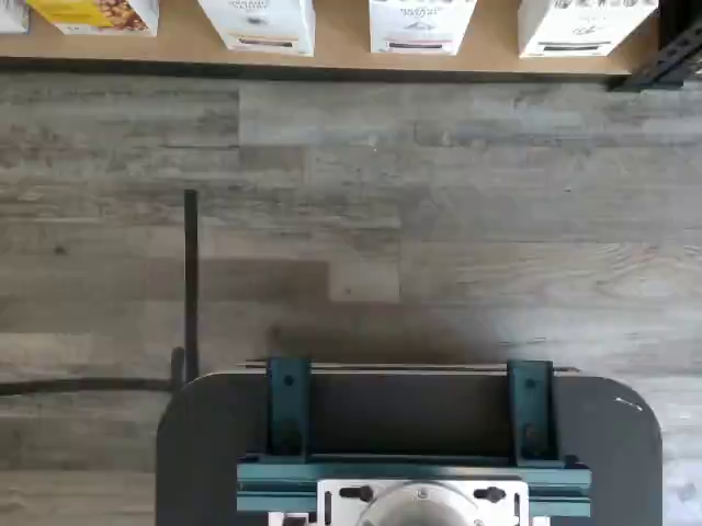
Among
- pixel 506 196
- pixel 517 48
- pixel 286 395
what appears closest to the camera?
pixel 286 395

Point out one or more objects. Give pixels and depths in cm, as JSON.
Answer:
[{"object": "orange-striped carton", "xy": [259, 23], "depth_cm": 81.8}]

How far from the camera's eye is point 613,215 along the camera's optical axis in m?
0.98

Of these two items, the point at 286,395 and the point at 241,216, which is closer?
the point at 286,395

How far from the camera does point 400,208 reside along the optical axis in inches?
38.88

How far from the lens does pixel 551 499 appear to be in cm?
60.1

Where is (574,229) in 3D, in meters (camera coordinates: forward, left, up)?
(0.982, -0.317, 0.067)

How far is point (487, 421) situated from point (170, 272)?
55.5cm

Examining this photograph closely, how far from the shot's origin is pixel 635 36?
2.990ft

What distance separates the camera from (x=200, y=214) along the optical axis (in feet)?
3.27

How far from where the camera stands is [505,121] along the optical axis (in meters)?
0.99

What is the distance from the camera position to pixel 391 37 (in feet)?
2.79

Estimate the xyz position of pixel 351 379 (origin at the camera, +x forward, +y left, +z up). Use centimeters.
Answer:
(66.1, 0.9, -10.5)

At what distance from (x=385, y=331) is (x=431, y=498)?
0.44 meters

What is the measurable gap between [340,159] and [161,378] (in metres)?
0.42

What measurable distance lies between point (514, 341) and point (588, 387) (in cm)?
32.1

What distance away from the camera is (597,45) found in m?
0.86

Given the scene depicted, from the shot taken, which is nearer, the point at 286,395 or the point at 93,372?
the point at 286,395
